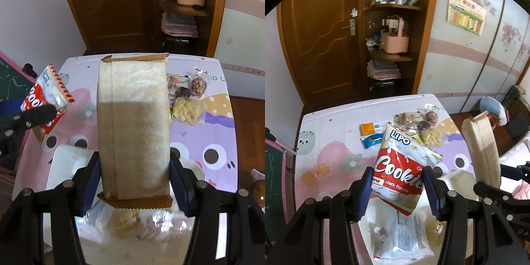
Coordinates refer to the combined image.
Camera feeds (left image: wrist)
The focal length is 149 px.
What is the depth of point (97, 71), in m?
0.531
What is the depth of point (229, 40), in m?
0.694
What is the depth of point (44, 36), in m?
0.952
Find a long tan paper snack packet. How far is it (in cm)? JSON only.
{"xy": [134, 107], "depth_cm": 10.7}
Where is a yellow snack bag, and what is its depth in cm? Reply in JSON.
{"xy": [187, 109], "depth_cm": 36.9}
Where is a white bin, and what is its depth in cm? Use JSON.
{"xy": [65, 160], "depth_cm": 32.3}
